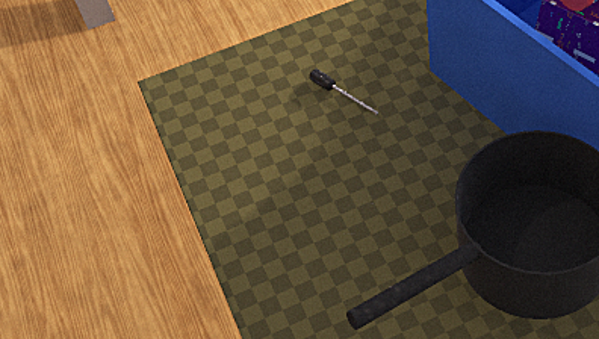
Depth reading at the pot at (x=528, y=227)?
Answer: about 1.20 m
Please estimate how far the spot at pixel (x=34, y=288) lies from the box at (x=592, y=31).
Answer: about 1.46 m
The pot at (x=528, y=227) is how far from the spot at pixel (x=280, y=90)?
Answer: about 0.42 m
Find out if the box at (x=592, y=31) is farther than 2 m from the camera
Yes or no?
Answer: no
